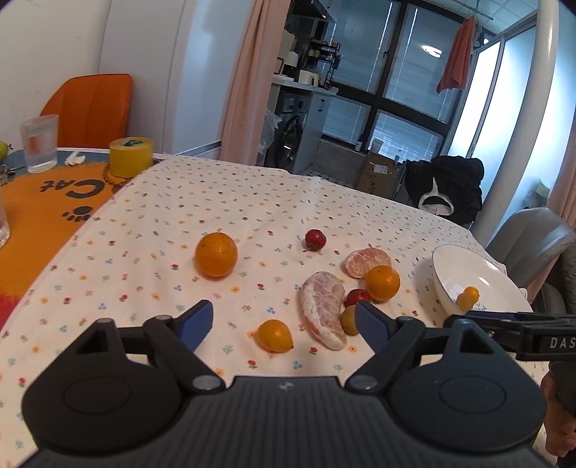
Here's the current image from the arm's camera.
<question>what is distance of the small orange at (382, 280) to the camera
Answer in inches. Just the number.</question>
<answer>10.3</answer>
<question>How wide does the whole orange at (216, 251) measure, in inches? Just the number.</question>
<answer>1.5</answer>
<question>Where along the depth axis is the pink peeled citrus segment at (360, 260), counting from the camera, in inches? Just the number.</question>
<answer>11.8</answer>
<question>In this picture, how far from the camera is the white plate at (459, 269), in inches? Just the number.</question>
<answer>13.4</answer>
